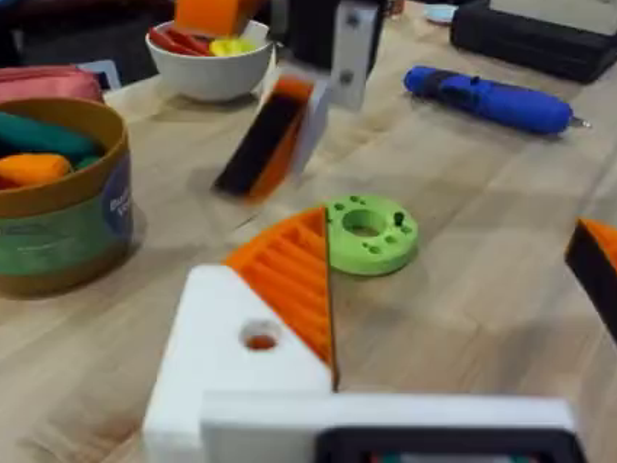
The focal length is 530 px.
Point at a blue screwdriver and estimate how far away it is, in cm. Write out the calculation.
Pixel: (529, 109)
Edge pixels: (404, 79), (588, 125)
Size in the image = sqrt((588 - 404)**2 + (125 - 79)**2) = 190 px
Physical size ~ 23.2 cm
Depth = focal length * physical size / size in the image = 530 * 23.2 / 190 = 64.7 cm
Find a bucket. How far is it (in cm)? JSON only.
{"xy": [38, 237], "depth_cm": 34.7}
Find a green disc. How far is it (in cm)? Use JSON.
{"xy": [370, 225], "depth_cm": 45.5}
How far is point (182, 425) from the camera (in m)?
0.11
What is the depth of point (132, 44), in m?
1.67
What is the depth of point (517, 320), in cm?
38.6
